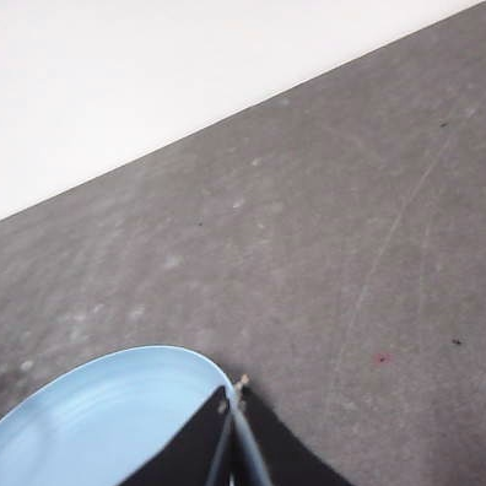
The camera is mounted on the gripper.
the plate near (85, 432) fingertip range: 9.4 inches
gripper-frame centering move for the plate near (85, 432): 3.6 inches left, then 5.3 inches down
